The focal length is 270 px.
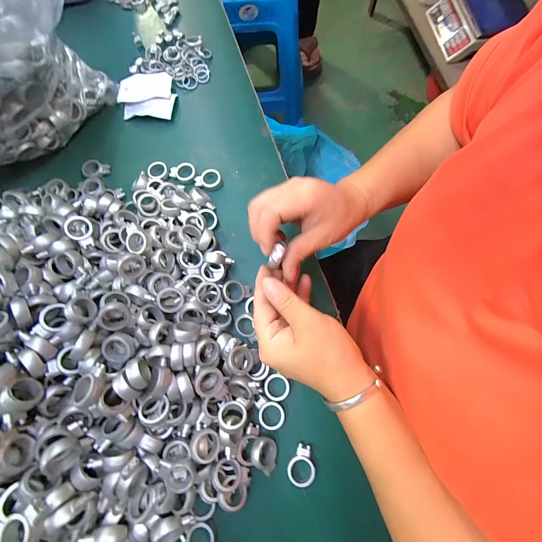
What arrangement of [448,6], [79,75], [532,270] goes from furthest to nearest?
1. [448,6]
2. [79,75]
3. [532,270]

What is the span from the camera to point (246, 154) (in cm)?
37.0

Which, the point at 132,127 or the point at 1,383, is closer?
the point at 1,383

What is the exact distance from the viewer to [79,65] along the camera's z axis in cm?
36.8

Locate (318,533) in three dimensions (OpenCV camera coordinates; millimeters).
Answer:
(45, 246, 252)

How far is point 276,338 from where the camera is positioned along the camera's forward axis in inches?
8.32

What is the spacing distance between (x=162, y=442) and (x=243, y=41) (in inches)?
59.07

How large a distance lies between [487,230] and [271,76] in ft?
5.088

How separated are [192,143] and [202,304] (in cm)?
23.6

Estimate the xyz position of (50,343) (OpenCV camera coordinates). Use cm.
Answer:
(-19.5, 6.4, 23.8)

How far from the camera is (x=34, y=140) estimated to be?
1.068ft

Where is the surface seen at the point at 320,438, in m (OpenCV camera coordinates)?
(0.050, 0.170, 0.272)

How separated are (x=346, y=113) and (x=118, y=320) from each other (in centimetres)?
133.0

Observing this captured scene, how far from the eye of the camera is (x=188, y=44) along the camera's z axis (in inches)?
16.02

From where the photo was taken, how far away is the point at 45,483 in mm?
210

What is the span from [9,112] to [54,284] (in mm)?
181

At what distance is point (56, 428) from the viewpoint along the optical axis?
0.218 meters

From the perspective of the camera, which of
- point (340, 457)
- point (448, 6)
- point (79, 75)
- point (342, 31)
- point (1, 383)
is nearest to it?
point (1, 383)

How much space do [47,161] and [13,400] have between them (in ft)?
1.045

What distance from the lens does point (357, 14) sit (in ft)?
4.319

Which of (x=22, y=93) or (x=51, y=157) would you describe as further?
(x=51, y=157)

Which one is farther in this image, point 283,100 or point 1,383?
point 283,100

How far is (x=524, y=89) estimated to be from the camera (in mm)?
158
